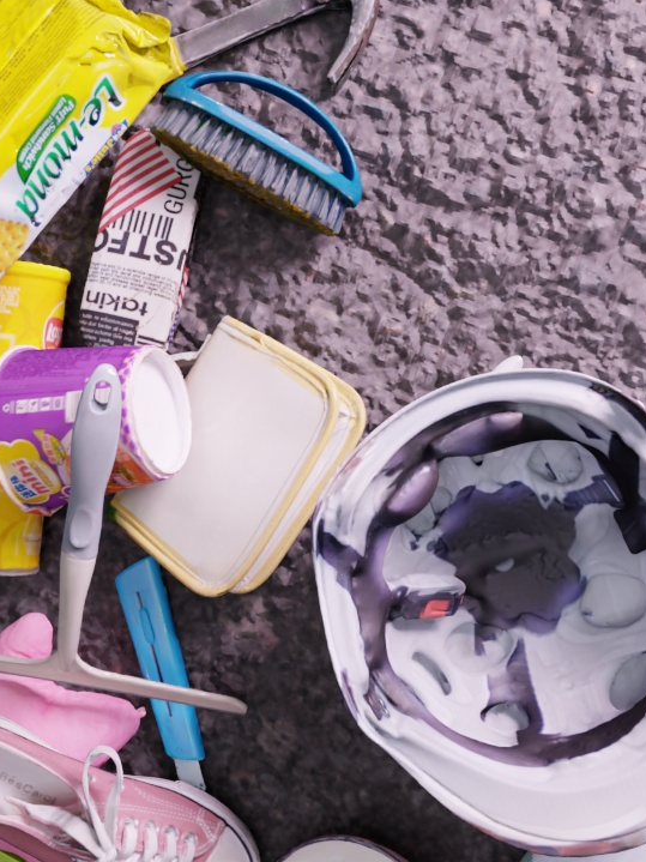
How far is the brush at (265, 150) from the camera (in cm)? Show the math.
Opposite edges: (171, 82), (361, 197)
Actual size parallel to the image plane ~ 14.3 cm
Apparent size = sqrt((361 - 171)**2 + (197 - 82)**2) = 222 px
Focal length ~ 1100 px
Depth = focal length * actual size / apparent size = 1100 * 14.3 / 222 = 70.9 cm
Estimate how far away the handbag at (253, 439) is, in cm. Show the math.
Opposite edges: (301, 355), (165, 570)
Actual size parallel to the image plane ~ 17.1 cm
Apparent size = sqrt((301 - 165)**2 + (570 - 355)**2) = 254 px
Depth = focal length * actual size / apparent size = 1100 * 17.1 / 254 = 74.1 cm
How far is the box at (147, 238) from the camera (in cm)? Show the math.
Opposite edges: (148, 131), (99, 346)
Actual size parallel to the image plane ~ 14.8 cm
Apparent size = sqrt((148 - 99)**2 + (346 - 131)**2) = 221 px
Depth = focal length * actual size / apparent size = 1100 * 14.8 / 221 = 73.7 cm
